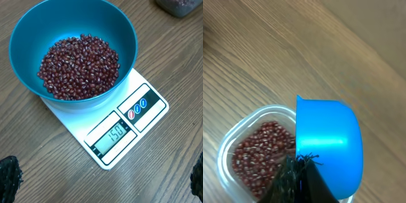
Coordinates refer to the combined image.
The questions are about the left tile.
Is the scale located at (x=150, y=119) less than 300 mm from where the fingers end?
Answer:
Yes.
